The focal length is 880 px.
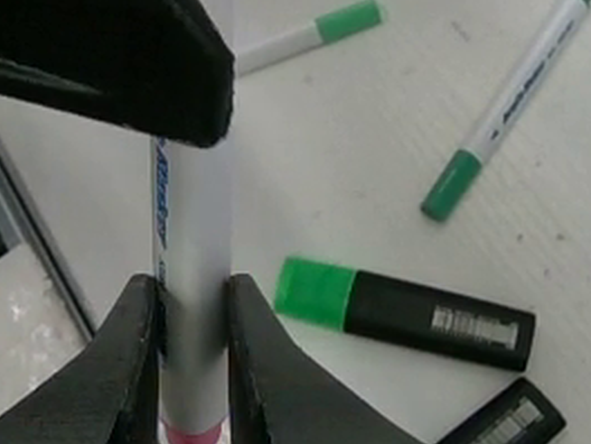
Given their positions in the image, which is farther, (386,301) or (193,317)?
(386,301)

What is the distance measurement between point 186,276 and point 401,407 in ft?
0.802

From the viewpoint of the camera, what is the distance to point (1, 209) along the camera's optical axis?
0.432 m

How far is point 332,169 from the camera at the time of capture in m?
0.405

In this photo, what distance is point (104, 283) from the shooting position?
1.358 ft

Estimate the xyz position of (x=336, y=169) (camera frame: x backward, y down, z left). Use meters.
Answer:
(-0.404, -0.024, -0.018)

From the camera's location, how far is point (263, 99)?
42.4cm

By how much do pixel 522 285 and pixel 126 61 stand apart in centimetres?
29.9

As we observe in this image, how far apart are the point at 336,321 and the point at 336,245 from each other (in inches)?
1.51

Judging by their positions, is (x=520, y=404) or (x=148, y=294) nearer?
(x=148, y=294)

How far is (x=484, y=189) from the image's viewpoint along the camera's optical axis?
0.386 metres

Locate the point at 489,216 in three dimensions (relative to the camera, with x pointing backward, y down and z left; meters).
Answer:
(-0.382, -0.003, -0.081)

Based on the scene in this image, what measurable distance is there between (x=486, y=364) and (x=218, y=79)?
0.286 meters

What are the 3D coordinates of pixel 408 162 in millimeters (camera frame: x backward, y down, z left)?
(-398, -27, -49)

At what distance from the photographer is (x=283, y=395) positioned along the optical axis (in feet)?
0.310

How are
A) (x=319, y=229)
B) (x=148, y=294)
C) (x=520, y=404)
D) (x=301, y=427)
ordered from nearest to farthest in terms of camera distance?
(x=301, y=427)
(x=148, y=294)
(x=520, y=404)
(x=319, y=229)

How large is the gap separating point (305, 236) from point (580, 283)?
11.5cm

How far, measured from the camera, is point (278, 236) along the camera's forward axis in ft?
1.315

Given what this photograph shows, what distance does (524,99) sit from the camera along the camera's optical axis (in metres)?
0.390

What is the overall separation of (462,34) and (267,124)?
0.099m

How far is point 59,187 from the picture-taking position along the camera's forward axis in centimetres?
43.6

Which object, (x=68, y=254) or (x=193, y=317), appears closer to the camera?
(x=193, y=317)

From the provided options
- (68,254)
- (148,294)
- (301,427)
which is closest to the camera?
(301,427)
